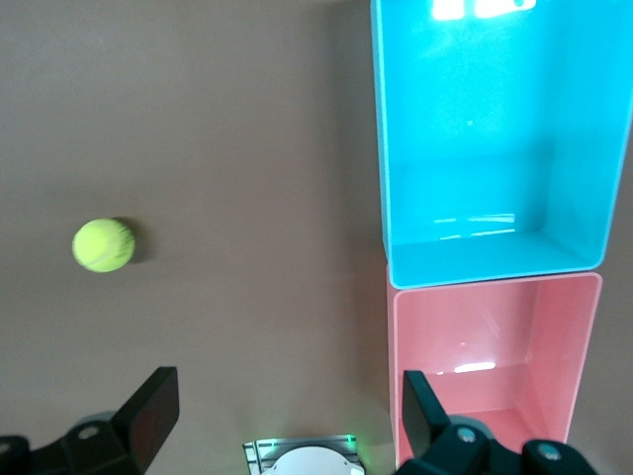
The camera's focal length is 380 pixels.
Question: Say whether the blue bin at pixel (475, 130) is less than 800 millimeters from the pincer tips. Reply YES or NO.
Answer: YES

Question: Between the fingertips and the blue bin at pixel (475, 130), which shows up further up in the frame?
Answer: the blue bin at pixel (475, 130)

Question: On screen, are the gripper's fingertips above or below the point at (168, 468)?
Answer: above

